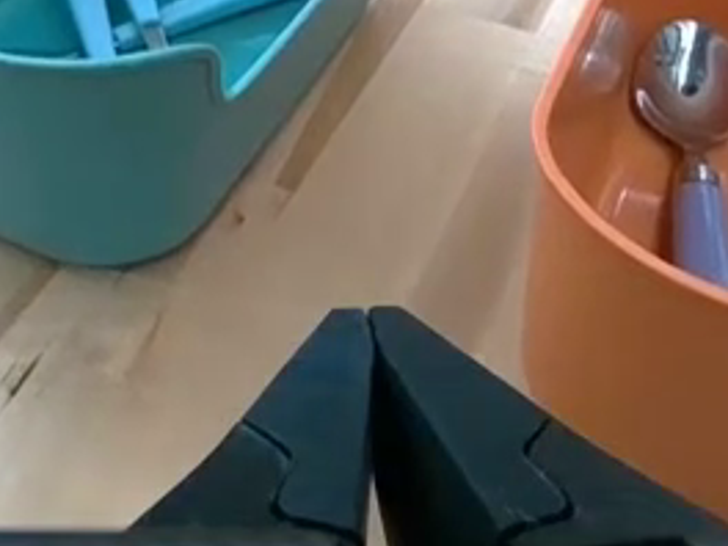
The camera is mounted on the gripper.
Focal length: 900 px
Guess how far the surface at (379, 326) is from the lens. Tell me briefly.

0.100 meters, roughly.

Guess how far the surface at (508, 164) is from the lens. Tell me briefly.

0.276 meters, roughly.

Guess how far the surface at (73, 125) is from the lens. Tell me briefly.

0.182 meters, roughly.

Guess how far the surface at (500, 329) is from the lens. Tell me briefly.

0.234 meters, roughly.

